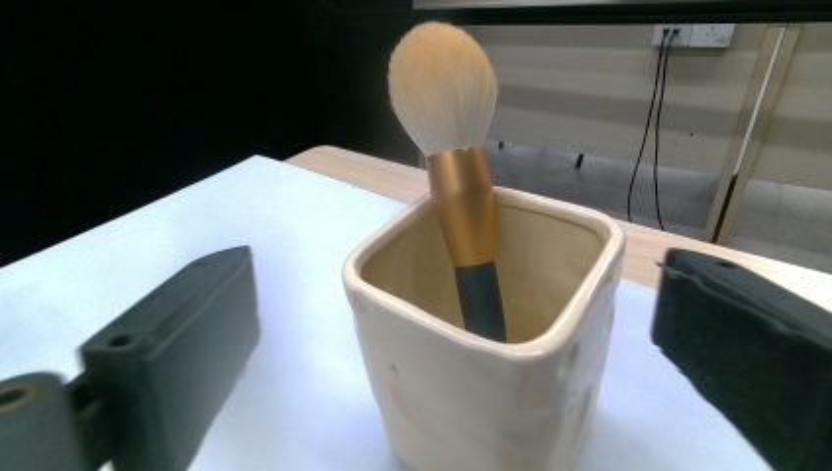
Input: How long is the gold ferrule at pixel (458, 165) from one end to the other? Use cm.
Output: 4.5cm.
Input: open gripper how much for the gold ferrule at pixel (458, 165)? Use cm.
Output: 2.3cm.
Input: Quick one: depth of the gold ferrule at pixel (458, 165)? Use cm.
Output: 16.0cm.
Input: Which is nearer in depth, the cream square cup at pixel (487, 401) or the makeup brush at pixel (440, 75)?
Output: The cream square cup.
